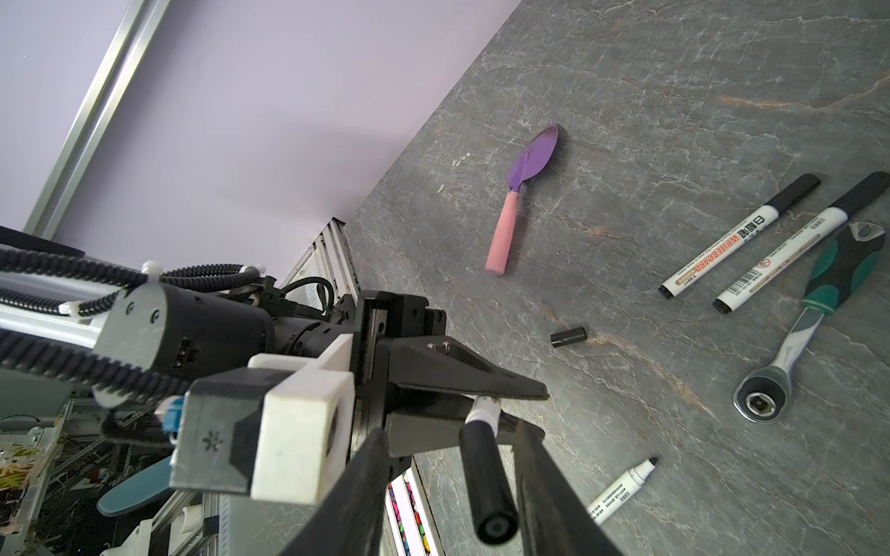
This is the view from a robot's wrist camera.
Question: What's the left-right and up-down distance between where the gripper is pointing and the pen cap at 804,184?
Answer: 28.6 cm to the right; 3.4 cm up

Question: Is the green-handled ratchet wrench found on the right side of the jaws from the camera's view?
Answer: Yes

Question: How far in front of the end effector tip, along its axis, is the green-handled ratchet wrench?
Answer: 9.3 cm

